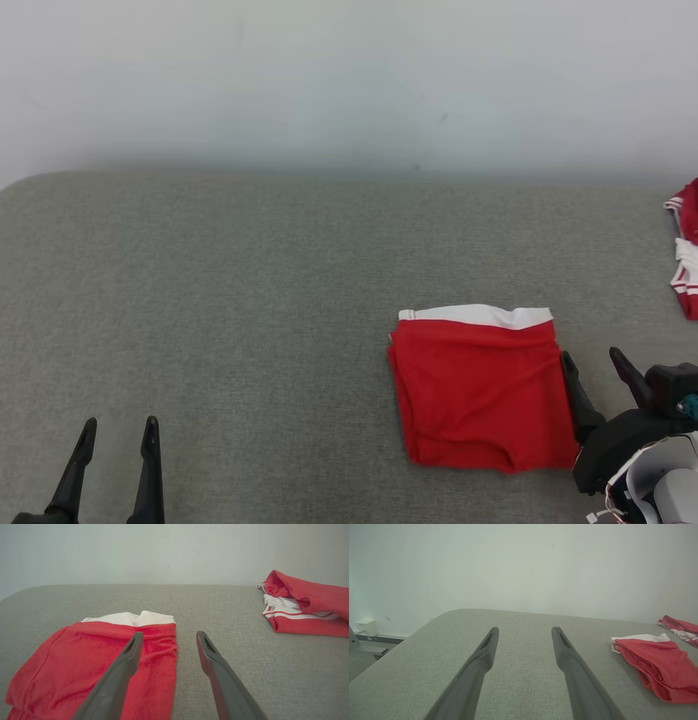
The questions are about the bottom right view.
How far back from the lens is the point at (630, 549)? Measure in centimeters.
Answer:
54.5
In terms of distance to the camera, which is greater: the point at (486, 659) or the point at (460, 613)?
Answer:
point at (460, 613)
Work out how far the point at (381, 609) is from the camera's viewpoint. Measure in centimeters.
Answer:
69.1
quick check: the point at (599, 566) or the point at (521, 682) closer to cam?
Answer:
point at (521, 682)
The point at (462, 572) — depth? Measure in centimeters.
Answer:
60.4
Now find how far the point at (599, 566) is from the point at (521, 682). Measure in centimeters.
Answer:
61.6
